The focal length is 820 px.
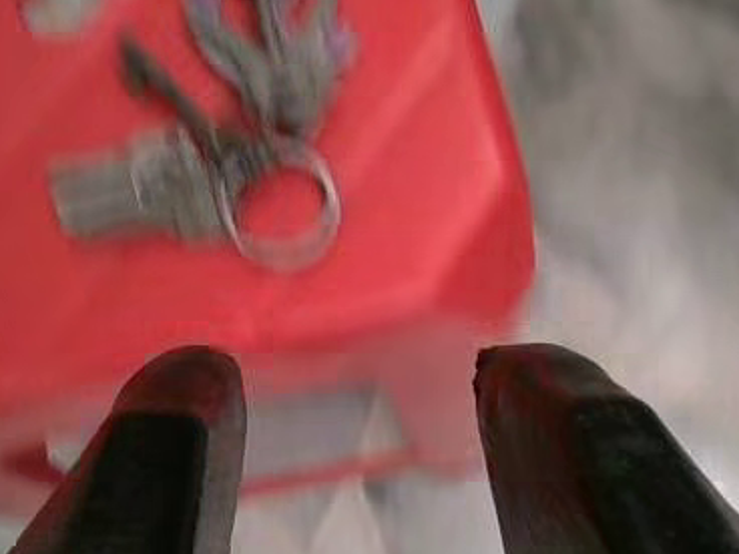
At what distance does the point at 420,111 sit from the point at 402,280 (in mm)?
52

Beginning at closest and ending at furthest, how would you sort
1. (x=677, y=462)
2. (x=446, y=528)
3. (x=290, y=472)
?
(x=677, y=462) → (x=290, y=472) → (x=446, y=528)

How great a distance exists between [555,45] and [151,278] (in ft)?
1.932

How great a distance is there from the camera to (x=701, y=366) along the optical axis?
65.6 centimetres

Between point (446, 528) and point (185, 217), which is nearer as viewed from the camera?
point (185, 217)

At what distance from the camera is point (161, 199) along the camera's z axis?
0.236 m

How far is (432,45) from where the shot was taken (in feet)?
0.822

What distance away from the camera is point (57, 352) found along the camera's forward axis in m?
0.229

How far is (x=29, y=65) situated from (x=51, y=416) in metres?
0.110

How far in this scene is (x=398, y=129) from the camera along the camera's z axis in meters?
0.243

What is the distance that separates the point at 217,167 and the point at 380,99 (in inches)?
2.08

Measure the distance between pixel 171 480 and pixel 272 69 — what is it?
0.652 feet

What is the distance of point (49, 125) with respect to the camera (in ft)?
0.810

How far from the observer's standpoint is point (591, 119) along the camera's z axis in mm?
714

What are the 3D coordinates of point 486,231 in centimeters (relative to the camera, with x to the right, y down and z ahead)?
(3.4, -1.3, 23.7)

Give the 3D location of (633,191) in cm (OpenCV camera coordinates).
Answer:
(22.1, -7.1, 69.6)

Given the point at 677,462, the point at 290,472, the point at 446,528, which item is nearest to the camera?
the point at 677,462

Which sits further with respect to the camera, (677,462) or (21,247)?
(21,247)

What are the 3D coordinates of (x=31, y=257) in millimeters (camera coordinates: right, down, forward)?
(-100, -5, 236)

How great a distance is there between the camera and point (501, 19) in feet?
2.441

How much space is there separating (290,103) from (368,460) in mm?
345

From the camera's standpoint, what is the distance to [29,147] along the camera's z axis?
0.805 ft

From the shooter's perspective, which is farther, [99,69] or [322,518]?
[322,518]
